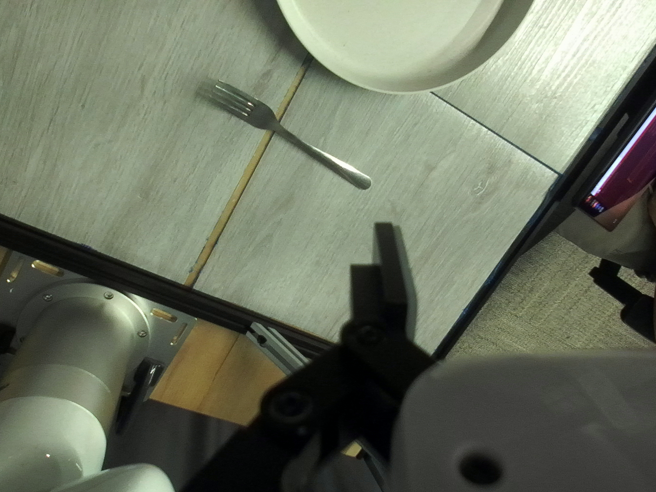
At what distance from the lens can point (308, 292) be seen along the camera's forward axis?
0.553 meters

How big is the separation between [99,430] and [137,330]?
0.443ft

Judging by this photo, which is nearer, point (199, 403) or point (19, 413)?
point (19, 413)

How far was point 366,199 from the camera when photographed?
1.702ft

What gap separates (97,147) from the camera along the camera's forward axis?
0.452m

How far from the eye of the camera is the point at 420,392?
3.01 inches

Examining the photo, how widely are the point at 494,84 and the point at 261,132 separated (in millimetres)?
238

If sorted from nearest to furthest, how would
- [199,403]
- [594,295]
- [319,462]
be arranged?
[319,462] < [199,403] < [594,295]

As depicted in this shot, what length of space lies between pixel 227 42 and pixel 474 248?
34.3 cm

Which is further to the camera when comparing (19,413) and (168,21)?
(168,21)

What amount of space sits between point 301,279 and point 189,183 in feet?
0.516

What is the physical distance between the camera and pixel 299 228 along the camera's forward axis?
0.519 meters

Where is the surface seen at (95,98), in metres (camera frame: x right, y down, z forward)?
(-0.203, -0.130, 0.435)

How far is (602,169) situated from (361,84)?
29.0 cm

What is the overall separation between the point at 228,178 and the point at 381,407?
40.7 centimetres

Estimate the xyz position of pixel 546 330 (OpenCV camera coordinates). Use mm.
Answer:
(732, 281, 1626)

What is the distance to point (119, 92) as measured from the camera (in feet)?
1.432

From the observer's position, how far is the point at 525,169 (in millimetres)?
535

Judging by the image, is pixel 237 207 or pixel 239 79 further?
pixel 237 207

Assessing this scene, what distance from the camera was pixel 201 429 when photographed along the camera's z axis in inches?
22.55

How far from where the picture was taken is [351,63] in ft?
1.489

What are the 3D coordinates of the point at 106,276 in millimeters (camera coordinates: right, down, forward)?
(-224, 31, 504)

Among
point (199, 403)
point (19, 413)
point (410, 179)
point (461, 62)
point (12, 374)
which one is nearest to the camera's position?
point (19, 413)
